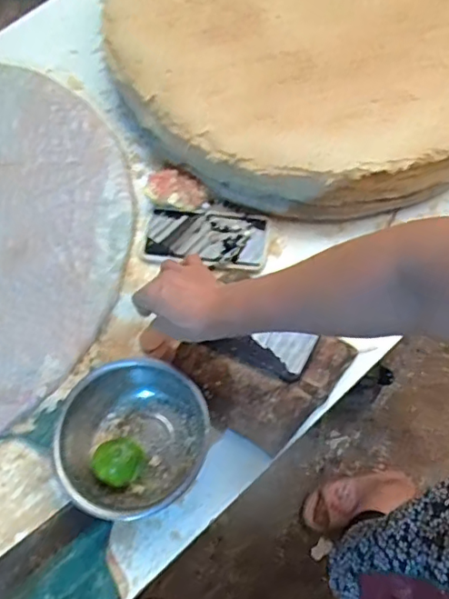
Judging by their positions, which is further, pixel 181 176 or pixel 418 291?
pixel 181 176

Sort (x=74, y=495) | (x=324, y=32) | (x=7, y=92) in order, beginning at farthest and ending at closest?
(x=7, y=92), (x=324, y=32), (x=74, y=495)

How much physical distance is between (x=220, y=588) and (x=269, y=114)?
995 millimetres

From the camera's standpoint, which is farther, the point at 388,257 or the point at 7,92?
the point at 7,92

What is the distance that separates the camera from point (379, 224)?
2.392 feet

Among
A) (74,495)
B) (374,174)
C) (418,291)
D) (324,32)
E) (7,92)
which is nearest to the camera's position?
(418,291)

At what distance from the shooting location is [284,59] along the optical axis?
738 millimetres

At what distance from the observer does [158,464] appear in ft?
2.11

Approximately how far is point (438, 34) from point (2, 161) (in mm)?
624

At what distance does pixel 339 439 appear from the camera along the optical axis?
1279 millimetres

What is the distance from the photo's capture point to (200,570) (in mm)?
1207

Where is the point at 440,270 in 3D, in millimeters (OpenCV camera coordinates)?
(145, -20, 359)

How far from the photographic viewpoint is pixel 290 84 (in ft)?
2.36

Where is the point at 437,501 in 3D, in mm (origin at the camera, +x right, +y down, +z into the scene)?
(231, 219, 575)

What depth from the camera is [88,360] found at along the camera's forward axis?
69.5 cm

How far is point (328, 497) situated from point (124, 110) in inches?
34.61

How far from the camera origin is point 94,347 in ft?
2.30

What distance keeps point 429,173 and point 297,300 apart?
1.144ft

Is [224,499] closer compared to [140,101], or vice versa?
[224,499]

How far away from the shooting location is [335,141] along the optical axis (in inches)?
26.78

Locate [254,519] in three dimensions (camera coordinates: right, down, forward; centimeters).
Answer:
(7.0, 49.1, 122.0)

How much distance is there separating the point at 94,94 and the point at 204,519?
0.64m

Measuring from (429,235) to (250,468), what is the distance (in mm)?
363
